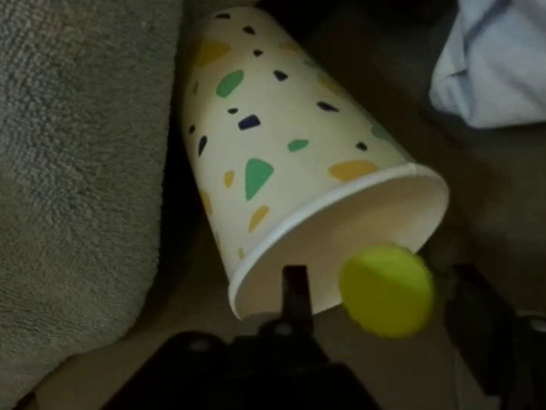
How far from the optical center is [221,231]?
0.627 feet

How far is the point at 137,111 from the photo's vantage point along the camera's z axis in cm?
18.8

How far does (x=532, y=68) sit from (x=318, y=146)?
69 millimetres

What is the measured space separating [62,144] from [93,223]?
31mm

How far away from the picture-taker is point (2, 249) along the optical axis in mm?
189

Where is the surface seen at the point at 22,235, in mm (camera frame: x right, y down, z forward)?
(-85, 11, 189)

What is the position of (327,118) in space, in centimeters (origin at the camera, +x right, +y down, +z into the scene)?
(1.8, -2.9, 18.7)

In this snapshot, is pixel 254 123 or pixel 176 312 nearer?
pixel 254 123

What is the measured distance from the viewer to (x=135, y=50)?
0.582 feet

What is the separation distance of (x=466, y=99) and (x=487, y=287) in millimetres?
91

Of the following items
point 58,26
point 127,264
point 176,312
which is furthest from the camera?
point 176,312

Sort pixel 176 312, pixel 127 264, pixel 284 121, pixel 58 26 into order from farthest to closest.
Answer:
pixel 176 312 → pixel 127 264 → pixel 284 121 → pixel 58 26

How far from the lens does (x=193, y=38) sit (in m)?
0.217

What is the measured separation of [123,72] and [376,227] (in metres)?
0.103

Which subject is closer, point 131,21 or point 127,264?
point 131,21

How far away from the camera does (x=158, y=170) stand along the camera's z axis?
0.205 meters

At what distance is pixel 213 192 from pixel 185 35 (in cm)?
6.7

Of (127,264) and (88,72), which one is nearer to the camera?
(88,72)

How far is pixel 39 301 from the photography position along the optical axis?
202 millimetres

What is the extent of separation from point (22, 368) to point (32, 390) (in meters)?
0.038

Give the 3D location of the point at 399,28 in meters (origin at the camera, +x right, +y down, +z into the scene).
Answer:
(0.059, -0.082, 0.262)

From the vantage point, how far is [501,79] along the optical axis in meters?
0.184

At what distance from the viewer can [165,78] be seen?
0.627ft
